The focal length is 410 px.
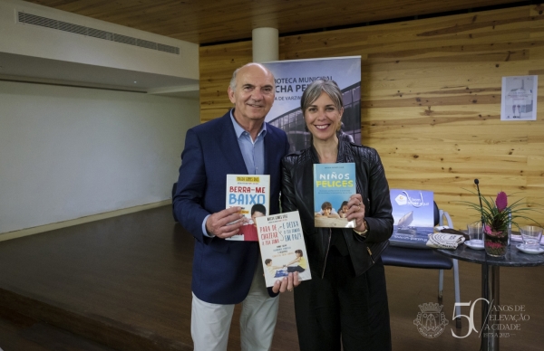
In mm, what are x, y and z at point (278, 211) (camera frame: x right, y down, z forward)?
(27, 144, 1646)

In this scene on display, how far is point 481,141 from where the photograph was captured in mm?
4551

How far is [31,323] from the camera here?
3.20 m

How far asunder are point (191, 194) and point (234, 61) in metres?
4.69

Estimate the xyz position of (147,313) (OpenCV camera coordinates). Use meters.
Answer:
(-0.92, 1.02, 3.02)

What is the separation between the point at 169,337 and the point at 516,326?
90.2 inches

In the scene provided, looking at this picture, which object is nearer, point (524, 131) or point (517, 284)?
point (517, 284)

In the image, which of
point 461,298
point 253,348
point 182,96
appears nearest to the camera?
point 253,348

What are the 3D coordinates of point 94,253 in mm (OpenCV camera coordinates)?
(-2013, 891, 4637)

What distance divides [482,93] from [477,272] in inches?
78.2

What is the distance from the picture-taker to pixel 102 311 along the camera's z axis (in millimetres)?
3043

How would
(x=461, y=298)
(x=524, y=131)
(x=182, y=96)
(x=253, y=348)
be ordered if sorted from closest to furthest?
(x=253, y=348) < (x=461, y=298) < (x=524, y=131) < (x=182, y=96)

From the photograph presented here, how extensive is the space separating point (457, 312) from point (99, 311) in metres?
2.57

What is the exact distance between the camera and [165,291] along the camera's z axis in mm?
3459

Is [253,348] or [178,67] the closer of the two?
[253,348]

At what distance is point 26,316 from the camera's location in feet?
10.9

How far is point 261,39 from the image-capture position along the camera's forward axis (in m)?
5.32

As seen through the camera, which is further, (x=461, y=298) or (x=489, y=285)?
(x=461, y=298)

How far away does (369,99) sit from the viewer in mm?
5090

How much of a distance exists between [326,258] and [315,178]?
0.30 m

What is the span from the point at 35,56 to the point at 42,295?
2462 millimetres

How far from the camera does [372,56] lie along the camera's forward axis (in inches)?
197

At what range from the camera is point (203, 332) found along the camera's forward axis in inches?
65.6
